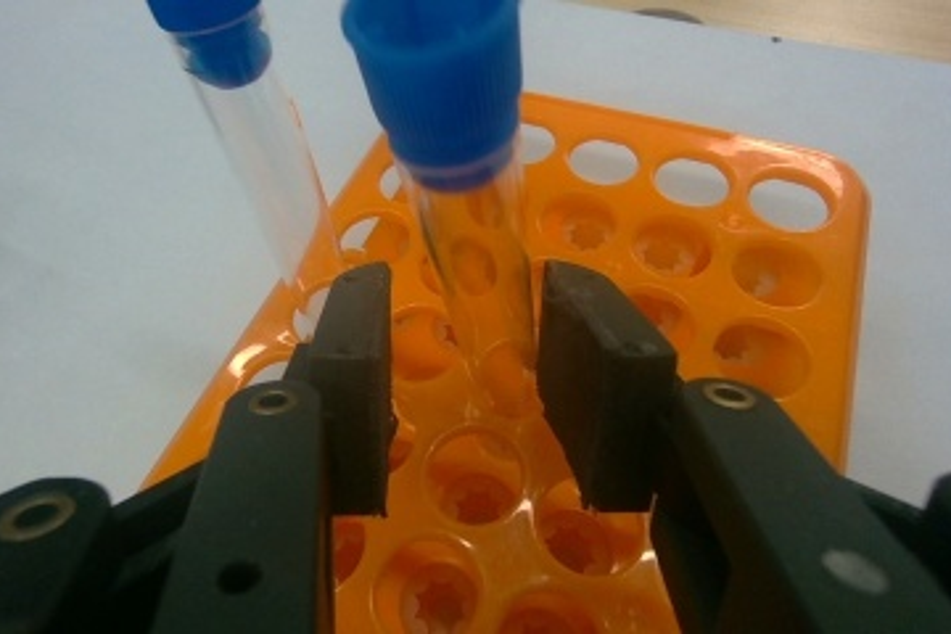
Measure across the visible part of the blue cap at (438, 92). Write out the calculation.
Real size ≈ 1.4 cm
Opposite edges: (368, 92), (519, 92)
Apparent size = 519 - 368 = 151 px
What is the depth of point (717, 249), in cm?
13.2
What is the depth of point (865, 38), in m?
0.27
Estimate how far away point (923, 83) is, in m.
0.22
